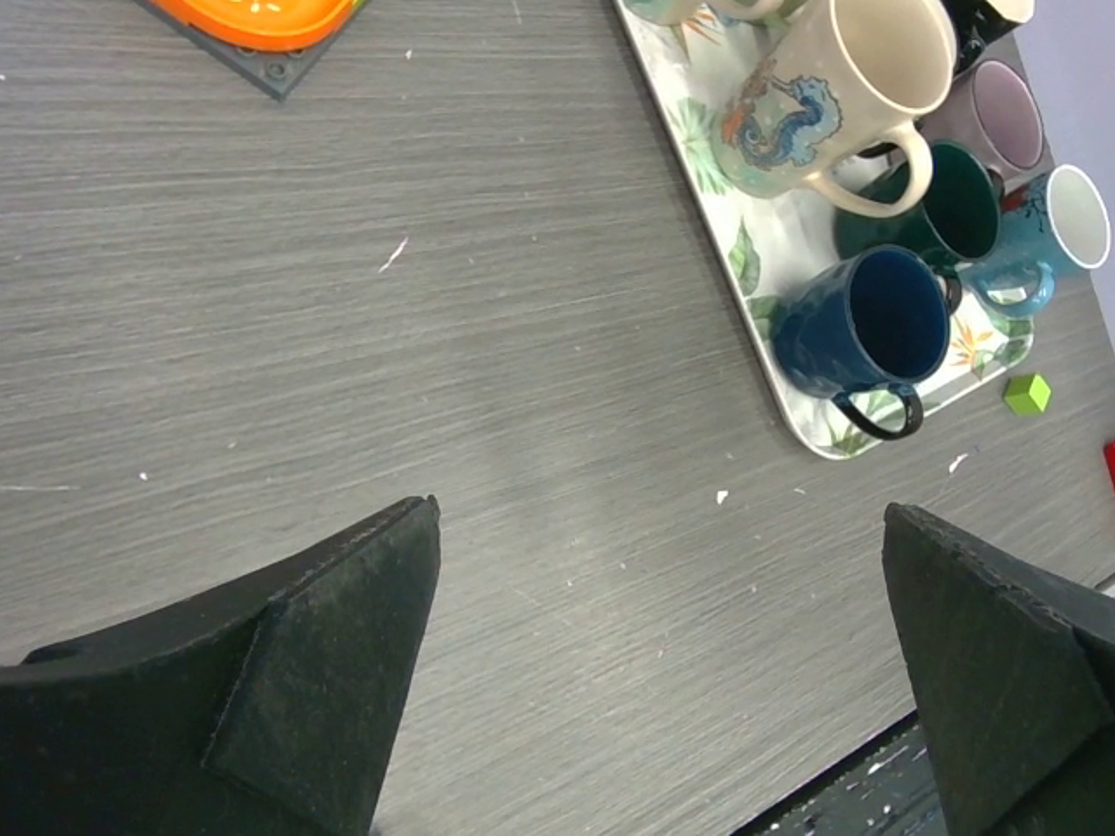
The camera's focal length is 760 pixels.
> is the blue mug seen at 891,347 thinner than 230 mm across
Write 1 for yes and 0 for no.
1
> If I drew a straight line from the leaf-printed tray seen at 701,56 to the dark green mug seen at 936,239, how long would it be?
208 mm
